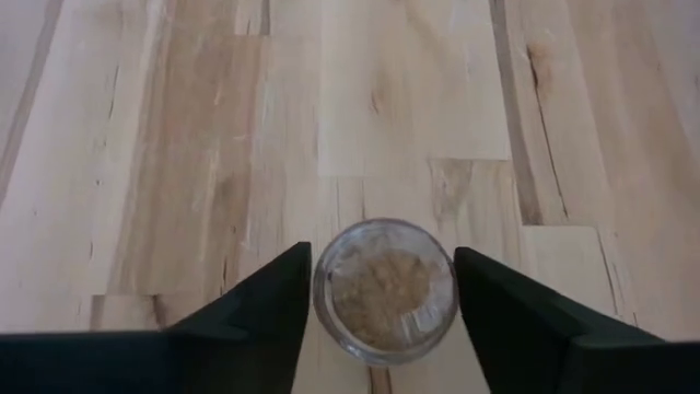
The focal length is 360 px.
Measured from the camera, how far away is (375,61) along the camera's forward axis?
6.96 inches

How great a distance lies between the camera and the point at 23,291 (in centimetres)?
13.8

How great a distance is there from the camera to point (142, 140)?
0.522ft

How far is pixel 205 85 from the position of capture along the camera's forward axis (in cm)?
16.9

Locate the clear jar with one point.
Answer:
[384, 289]

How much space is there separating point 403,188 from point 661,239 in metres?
0.12

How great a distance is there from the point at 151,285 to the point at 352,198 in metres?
0.09

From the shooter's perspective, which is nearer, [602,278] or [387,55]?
[602,278]

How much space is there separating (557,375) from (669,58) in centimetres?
20.9

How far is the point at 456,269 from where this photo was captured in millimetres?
103

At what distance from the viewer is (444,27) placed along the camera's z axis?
185mm

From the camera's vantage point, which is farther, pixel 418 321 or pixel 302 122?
pixel 302 122

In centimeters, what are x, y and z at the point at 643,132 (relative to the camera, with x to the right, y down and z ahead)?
(14.3, -3.3, 17.1)

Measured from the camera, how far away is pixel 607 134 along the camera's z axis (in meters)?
0.17

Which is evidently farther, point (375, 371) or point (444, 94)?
point (444, 94)

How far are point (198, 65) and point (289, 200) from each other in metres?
0.08

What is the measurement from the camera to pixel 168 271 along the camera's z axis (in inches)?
5.62

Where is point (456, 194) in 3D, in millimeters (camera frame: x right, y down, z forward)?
(47, -2, 158)
